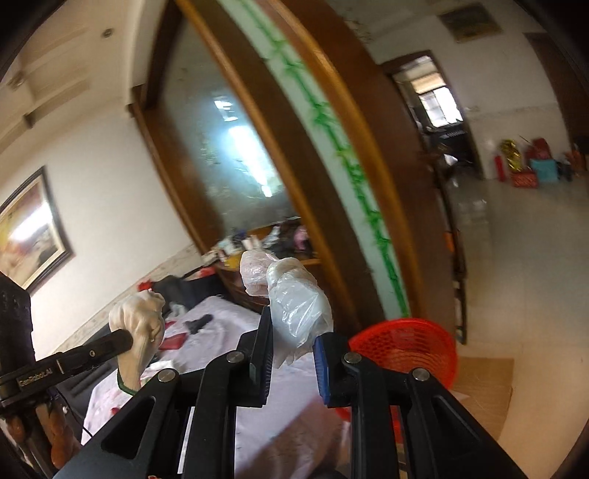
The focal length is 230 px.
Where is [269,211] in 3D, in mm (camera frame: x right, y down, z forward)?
(-94, -191, 990)

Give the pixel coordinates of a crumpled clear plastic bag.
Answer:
(294, 307)

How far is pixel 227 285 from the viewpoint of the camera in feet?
5.283

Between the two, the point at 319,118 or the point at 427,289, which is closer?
the point at 427,289

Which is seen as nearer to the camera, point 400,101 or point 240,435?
point 240,435

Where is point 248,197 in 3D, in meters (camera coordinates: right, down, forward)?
(-0.203, -0.276, 1.052)

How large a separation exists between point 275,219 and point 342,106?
0.674 meters

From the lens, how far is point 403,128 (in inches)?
17.76

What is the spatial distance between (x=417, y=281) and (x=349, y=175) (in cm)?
33.8

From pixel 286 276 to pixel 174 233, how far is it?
2167mm

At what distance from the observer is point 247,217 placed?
116.8cm

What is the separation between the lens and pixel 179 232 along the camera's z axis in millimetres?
2002

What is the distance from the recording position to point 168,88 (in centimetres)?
100.6

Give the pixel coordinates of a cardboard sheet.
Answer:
(486, 387)

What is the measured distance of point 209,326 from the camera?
2.680ft

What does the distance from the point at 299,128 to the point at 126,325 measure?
24.92 inches

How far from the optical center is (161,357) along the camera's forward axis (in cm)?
73.6

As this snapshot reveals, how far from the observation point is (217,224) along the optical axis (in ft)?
5.120

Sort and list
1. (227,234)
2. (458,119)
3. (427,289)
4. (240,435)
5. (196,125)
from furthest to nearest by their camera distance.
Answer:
(458,119), (227,234), (196,125), (427,289), (240,435)
